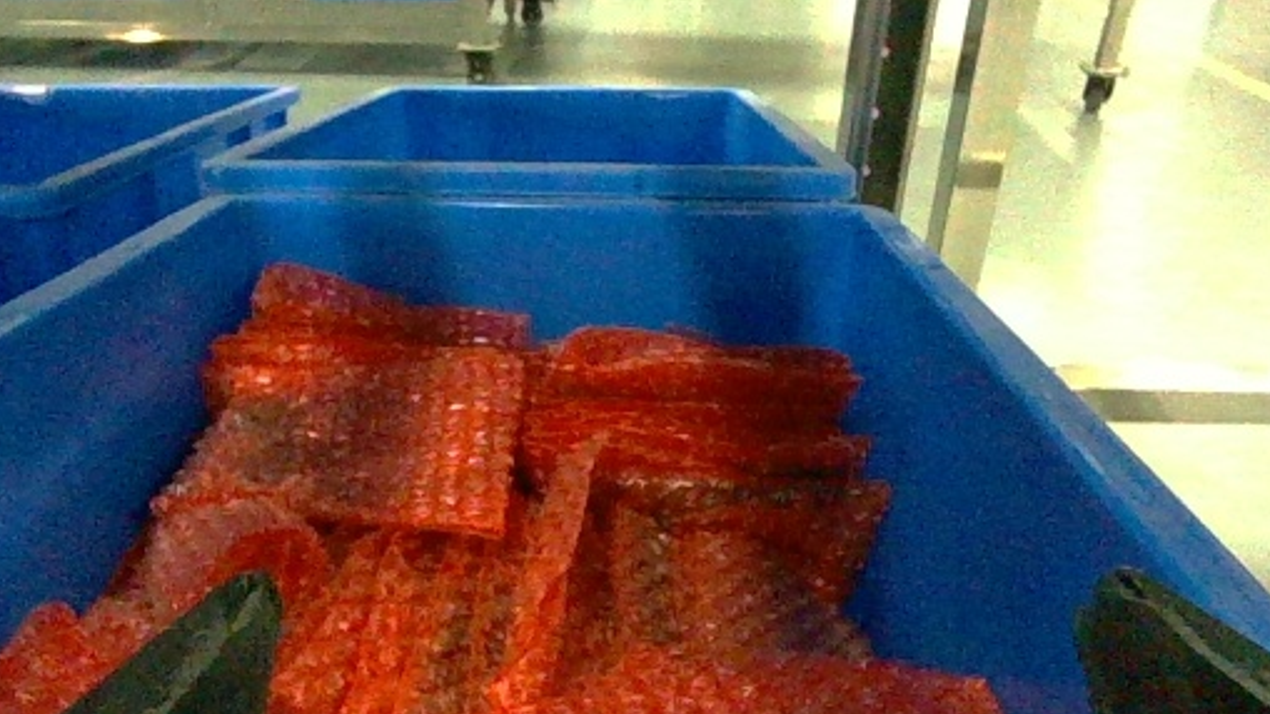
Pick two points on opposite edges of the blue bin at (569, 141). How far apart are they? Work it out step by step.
Actual size: about 35.3 cm
Endpoints: (266, 137), (822, 146)
Size in the image = sqrt((822 - 266)^2 + (146 - 137)^2) = 556 px
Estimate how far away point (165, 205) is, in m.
0.691
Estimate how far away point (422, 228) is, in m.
0.522
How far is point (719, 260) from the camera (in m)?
0.525
